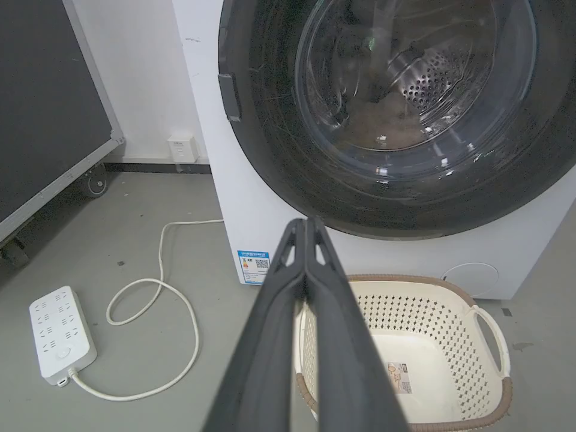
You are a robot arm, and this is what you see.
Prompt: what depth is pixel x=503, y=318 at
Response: roughly 23.9 inches

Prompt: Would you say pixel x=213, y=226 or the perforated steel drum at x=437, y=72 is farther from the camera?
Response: pixel x=213, y=226

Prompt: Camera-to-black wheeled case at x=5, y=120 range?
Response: roughly 29.3 inches

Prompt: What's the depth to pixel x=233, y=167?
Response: roughly 19.9 inches

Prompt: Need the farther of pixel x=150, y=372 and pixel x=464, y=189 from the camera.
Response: pixel x=150, y=372

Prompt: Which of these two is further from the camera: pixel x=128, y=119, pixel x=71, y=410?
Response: pixel x=128, y=119

